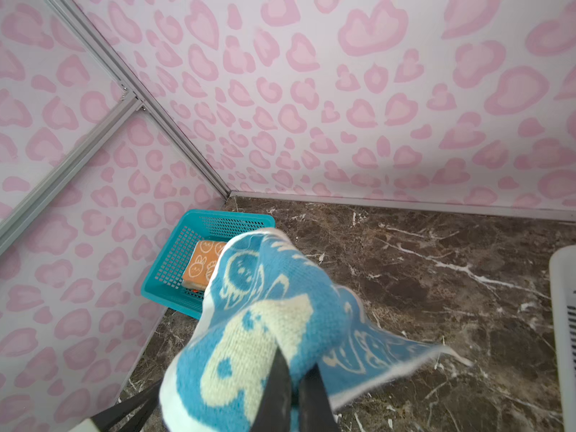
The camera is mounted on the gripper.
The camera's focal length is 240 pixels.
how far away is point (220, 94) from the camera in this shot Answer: ~0.578 meters
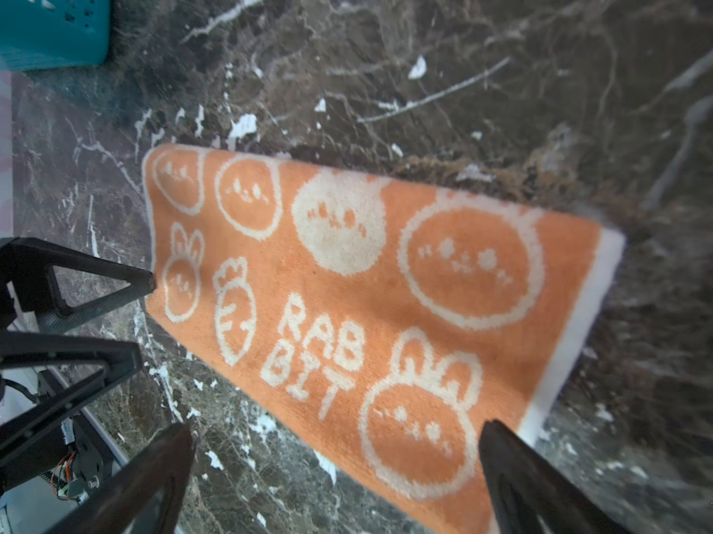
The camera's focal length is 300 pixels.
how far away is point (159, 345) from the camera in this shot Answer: ~0.251 meters
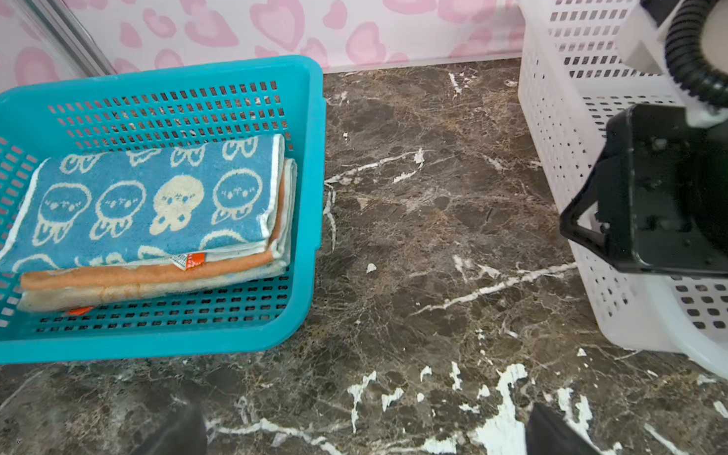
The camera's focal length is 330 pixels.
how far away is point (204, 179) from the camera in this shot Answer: ~0.339 meters
